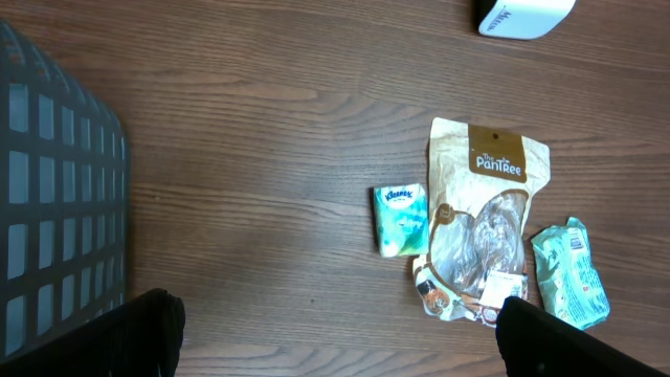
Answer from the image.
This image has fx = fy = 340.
Q1. If I'm looking through this camera, how far away is the point at 645,294?
A1. 437 mm

Q2. Check which of the point at 505,331 and the point at 512,48 is farther from the camera.
A2. the point at 512,48

Q3. Along the viewing direction, how far away is the point at 434,212?
A3. 379 mm

Q4. i need the depth for the point at 62,235
A4. 211 mm

Q5. What is the distance between the camera and the point at 252,36?
A5. 375 mm

